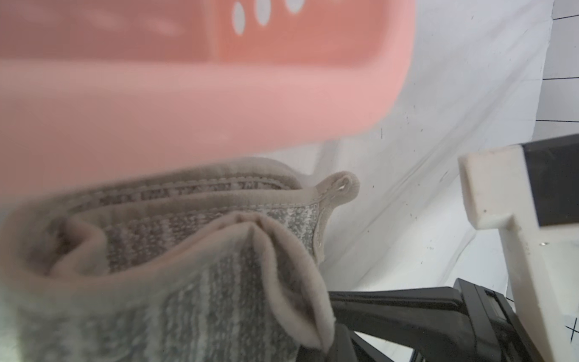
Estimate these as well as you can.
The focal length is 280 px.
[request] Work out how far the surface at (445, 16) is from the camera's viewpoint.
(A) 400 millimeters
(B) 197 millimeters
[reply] (B)
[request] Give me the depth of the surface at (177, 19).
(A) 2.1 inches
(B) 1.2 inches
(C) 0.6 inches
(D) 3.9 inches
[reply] (D)
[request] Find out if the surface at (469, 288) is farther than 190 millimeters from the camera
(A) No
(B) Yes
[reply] (A)
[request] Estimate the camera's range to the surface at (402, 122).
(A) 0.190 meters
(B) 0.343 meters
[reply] (A)
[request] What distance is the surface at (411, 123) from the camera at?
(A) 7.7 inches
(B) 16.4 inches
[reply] (A)
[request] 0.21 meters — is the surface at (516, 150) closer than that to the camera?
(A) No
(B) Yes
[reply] (B)
